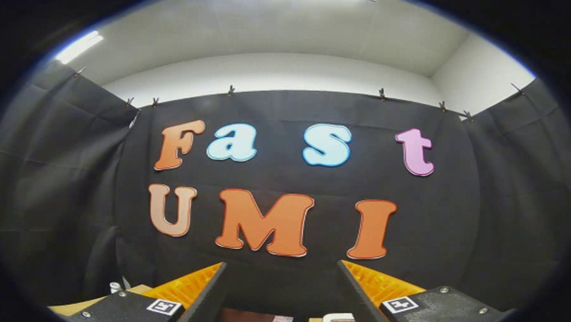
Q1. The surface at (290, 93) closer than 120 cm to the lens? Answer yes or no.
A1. Yes.

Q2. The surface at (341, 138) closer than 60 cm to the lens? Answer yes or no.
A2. No.

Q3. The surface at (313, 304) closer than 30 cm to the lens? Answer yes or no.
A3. No.

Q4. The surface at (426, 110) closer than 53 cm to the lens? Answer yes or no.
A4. No.

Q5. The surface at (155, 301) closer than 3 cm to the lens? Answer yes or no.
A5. No.

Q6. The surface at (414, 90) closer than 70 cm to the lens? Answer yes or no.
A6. No.

